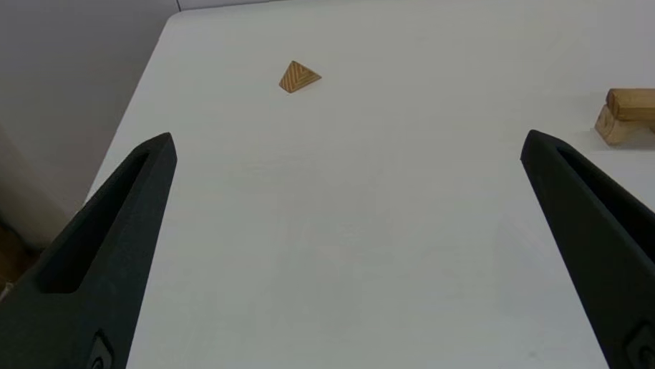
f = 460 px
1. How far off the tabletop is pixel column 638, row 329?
~23.9 centimetres
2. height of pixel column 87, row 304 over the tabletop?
~25.7 centimetres
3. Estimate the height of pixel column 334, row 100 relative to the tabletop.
~0.0 centimetres
